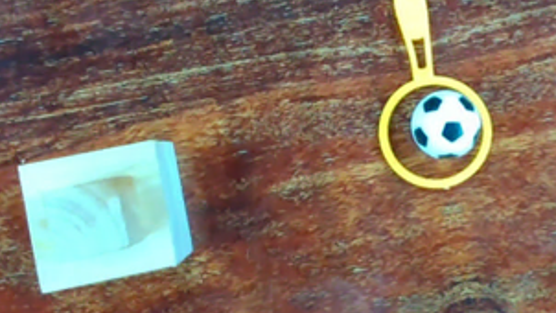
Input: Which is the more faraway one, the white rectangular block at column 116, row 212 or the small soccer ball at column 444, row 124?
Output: the small soccer ball
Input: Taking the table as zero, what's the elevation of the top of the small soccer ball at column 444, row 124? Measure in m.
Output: 0.033 metres
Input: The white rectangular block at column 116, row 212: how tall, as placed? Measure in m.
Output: 0.087 metres
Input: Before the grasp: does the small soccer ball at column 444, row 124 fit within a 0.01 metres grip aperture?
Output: no
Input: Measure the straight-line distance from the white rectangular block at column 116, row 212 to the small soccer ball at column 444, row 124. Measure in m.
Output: 0.159 metres
